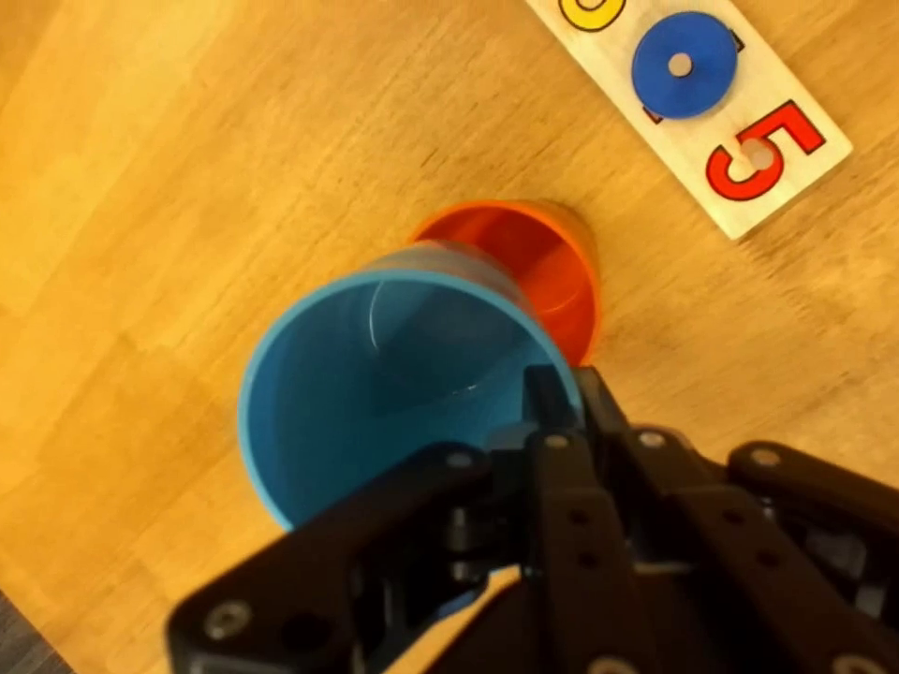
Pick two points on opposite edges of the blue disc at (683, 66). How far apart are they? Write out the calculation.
Physical size ≈ 3.8 cm
Edge pixels: (633, 53), (734, 79)
Size in pixels = sqrt((734 - 633)^2 + (79 - 53)^2) = 104 px
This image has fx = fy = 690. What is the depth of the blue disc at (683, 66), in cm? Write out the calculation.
Depth = focal length * physical size / size in pixels = 690 * 3.8 / 104 = 25.2 cm
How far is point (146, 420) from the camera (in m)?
0.433
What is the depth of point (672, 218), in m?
0.296
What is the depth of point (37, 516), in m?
0.499
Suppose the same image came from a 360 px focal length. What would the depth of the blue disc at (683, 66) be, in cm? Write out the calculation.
Depth = focal length * physical size / size in pixels = 360 * 3.8 / 104 = 13.2 cm
